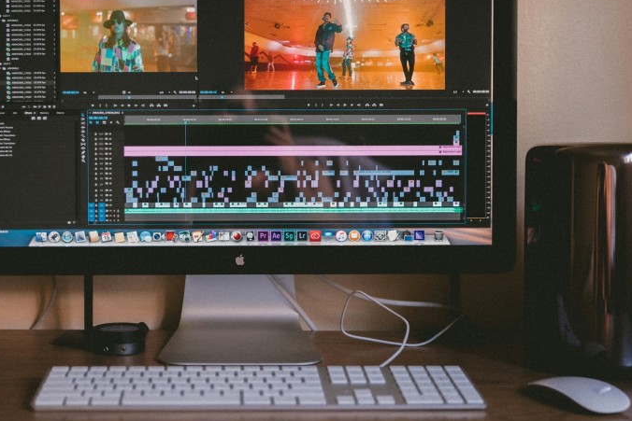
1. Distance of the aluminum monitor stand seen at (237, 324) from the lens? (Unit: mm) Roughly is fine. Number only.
1040
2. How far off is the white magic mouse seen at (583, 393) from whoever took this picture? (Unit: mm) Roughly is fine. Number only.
848
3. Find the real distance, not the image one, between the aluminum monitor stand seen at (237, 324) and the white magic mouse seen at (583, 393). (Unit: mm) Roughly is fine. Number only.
388
